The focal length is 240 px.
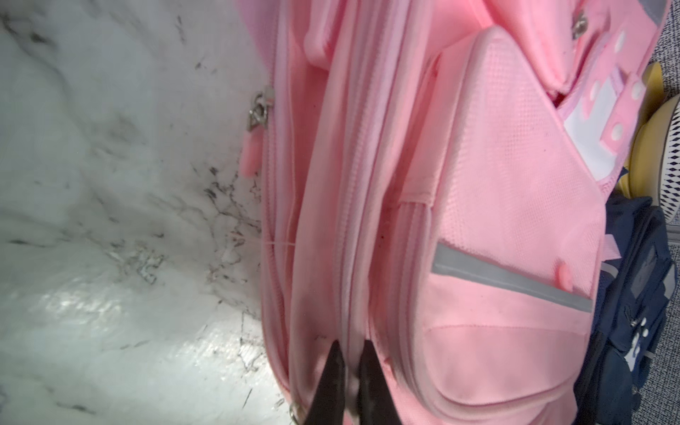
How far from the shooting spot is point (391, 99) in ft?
0.233

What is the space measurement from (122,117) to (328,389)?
120 millimetres

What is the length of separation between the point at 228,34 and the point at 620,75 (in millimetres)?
259

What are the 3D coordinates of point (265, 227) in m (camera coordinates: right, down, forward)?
(-0.039, 0.006, 0.119)

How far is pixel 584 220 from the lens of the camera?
17.0 cm

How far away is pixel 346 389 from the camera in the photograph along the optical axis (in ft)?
0.251

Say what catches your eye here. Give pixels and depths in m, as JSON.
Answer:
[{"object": "backpack", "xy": [497, 191], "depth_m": 0.104}]

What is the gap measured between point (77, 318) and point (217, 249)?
54 millimetres

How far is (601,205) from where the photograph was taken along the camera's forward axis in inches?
7.18

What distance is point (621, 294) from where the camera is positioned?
0.314 m

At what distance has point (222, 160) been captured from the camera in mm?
113

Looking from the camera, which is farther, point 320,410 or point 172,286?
point 172,286

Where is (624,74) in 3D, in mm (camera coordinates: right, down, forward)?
(204, -95, 172)

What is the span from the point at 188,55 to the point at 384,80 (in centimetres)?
8.9

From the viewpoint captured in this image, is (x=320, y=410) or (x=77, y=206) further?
(x=77, y=206)

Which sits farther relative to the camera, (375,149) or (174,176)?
(174,176)

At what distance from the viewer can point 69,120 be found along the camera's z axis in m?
0.087

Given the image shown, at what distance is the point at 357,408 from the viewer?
0.248ft
